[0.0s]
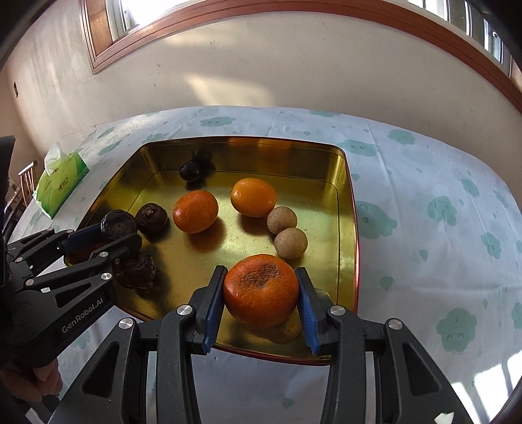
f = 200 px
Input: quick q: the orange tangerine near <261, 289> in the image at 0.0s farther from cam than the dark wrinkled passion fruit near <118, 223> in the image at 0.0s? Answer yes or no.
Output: no
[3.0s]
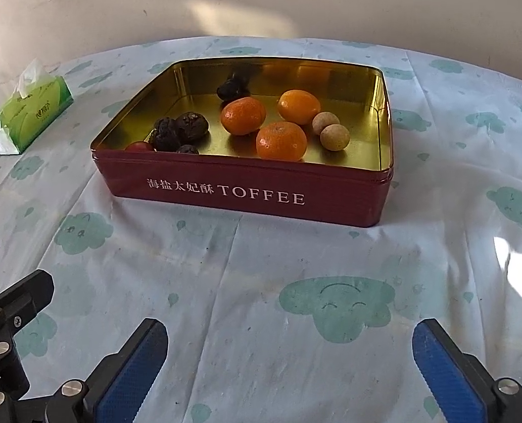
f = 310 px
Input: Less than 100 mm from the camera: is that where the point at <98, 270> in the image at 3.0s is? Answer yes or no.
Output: no
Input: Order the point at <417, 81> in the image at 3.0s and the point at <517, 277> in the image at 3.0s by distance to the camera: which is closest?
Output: The point at <517, 277> in the image at 3.0s.
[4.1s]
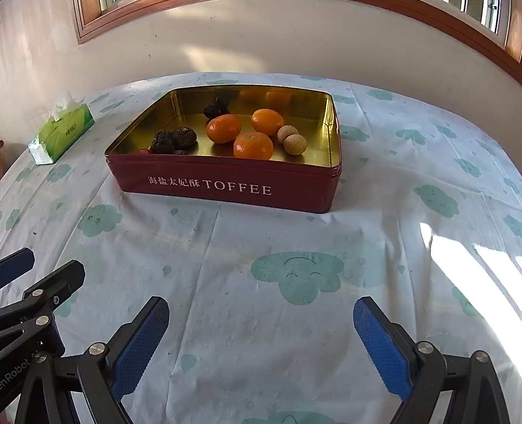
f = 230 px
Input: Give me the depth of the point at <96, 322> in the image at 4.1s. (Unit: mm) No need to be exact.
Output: 139 mm, roughly.
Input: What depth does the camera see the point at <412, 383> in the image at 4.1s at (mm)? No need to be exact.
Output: Maybe 47 mm.
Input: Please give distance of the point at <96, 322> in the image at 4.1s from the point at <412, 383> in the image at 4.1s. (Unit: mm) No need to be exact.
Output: About 208 mm, straight-line.
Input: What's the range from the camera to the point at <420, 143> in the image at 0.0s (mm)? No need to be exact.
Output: Close to 266 mm.
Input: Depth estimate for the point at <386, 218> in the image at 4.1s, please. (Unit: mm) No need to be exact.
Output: Maybe 200 mm.
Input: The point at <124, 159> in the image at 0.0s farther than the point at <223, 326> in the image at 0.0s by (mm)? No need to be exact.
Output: 162 mm.
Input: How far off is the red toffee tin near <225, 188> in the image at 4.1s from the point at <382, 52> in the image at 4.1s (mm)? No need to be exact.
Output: Around 589 mm.
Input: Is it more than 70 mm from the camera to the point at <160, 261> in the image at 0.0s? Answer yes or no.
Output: yes
